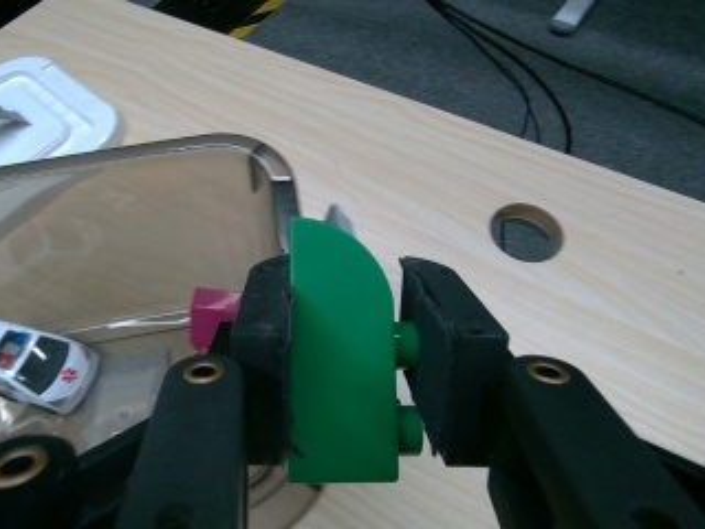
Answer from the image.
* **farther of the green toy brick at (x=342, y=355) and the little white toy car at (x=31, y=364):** The little white toy car
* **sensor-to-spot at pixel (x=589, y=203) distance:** 0.36 metres
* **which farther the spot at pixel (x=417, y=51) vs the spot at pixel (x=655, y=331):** The spot at pixel (x=417, y=51)
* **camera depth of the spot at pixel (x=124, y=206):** 0.23 metres
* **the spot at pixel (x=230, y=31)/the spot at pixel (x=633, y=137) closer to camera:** The spot at pixel (x=633, y=137)
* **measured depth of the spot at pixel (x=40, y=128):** 0.38 metres
